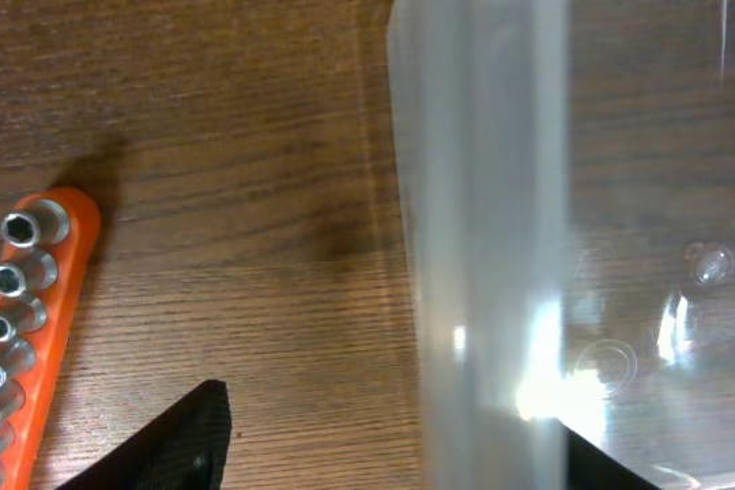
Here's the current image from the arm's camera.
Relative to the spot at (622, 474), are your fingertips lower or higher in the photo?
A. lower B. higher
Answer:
B
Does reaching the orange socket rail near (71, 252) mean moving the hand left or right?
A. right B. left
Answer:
B
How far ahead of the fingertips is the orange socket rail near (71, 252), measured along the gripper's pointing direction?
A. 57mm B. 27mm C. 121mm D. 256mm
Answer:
B
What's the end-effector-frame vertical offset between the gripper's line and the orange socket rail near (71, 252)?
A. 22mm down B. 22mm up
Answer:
B
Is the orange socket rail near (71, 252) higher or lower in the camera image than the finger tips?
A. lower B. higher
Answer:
B
